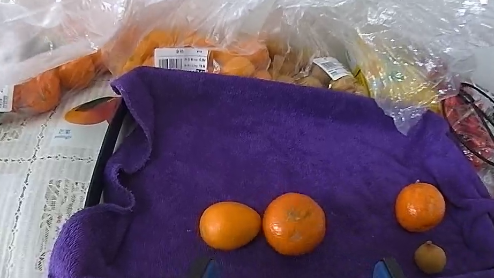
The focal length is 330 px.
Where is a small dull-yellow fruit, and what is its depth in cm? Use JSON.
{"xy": [431, 258], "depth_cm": 24.2}
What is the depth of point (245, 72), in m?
0.303
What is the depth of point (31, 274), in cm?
16.0
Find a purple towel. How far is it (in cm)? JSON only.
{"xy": [211, 138], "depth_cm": 28.0}
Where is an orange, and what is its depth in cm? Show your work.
Position in the image: (294, 220)
Opposite edges: (263, 224), (325, 224)
Apparent size = 325 - 263 = 62 px
Real size ≈ 4.2 cm
Distance from the camera = focal length * real size / apparent size = 330 * 4.2 / 62 = 22.4 cm
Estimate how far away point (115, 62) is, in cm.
27.6
